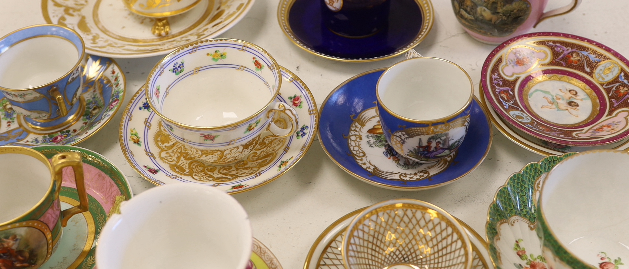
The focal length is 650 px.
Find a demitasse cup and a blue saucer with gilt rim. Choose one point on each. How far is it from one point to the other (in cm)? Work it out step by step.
Demitasse cup: pixel (219, 97), depth ≈ 50.6 cm
Blue saucer with gilt rim: pixel (372, 146), depth ≈ 47.6 cm
Gap across the image ≈ 12.2 cm
Depth gap = 50.6 - 47.6 = 3.0 cm
Total distance = sqrt(gap across the image^2 + depth gap^2) = sqrt(12.2^2 + 3.0^2) = 12.6 cm
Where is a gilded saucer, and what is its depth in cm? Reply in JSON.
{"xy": [189, 159], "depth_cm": 46.6}
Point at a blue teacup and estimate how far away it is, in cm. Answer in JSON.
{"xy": [424, 107], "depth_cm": 49.6}
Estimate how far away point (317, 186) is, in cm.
46.7
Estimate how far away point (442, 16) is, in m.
0.595
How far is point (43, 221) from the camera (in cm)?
37.8
